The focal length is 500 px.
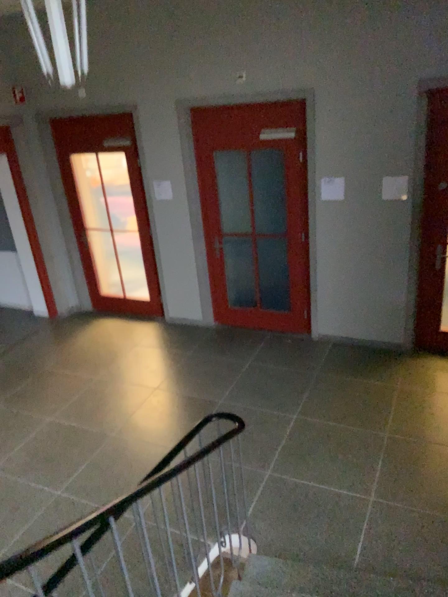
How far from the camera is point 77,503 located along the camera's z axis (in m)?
3.49

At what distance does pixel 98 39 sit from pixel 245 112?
5.27 ft

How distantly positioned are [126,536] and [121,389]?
6.85 feet

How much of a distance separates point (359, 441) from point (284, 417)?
0.63 metres

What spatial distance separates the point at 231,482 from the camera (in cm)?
310

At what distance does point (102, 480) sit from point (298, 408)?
167cm

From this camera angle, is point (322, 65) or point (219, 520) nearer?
point (219, 520)

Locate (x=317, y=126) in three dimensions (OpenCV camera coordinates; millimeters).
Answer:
(839, -1477, 4441)

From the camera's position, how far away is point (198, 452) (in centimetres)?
219

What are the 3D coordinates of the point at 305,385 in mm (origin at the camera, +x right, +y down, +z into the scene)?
(752, 844, 4543)

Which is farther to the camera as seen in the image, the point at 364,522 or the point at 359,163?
the point at 359,163

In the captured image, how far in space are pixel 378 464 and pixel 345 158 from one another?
2583 mm

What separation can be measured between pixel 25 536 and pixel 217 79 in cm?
403

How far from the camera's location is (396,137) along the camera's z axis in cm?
423

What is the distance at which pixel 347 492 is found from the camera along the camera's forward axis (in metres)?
3.38

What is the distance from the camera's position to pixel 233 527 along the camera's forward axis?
9.84 feet

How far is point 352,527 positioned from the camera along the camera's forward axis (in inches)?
122

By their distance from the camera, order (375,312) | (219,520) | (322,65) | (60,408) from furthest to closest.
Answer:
(375,312) > (60,408) > (322,65) > (219,520)

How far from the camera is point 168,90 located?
194 inches

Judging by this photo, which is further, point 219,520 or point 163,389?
point 163,389

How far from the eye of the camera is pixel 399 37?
3943mm

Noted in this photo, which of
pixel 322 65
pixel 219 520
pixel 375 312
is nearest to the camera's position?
pixel 219 520

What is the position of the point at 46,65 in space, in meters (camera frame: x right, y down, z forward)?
(-0.98, -1.26, 2.77)
